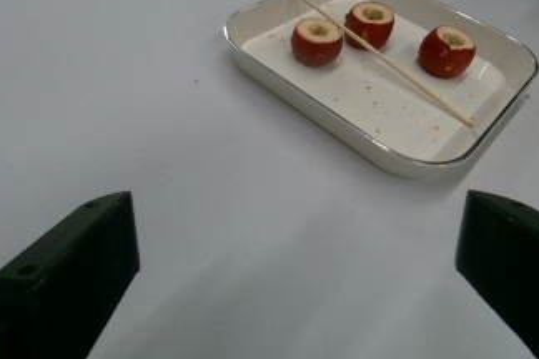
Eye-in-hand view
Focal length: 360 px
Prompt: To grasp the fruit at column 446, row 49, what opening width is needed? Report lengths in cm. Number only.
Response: 3

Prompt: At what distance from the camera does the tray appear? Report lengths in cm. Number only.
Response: 20

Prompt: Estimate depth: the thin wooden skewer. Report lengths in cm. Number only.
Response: 20

